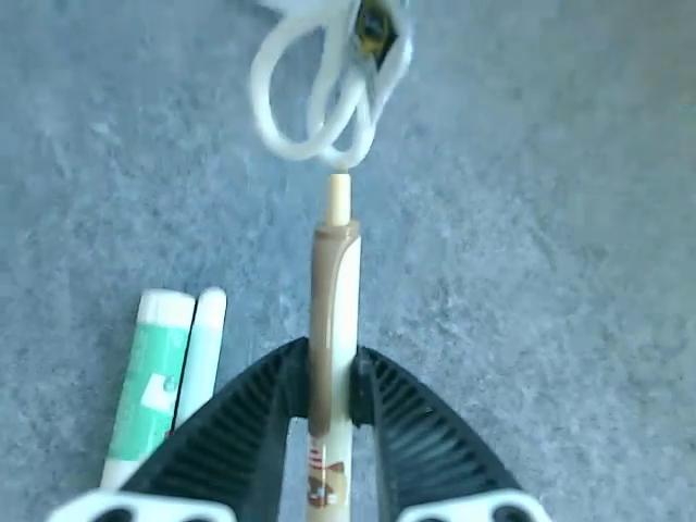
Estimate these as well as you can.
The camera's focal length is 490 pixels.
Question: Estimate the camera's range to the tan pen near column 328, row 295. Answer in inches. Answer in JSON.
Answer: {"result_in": 4.7}

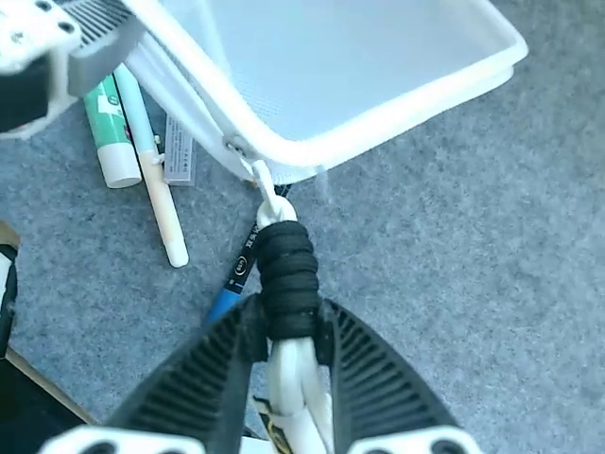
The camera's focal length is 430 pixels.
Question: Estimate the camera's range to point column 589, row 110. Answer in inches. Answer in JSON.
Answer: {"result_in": 11.5}

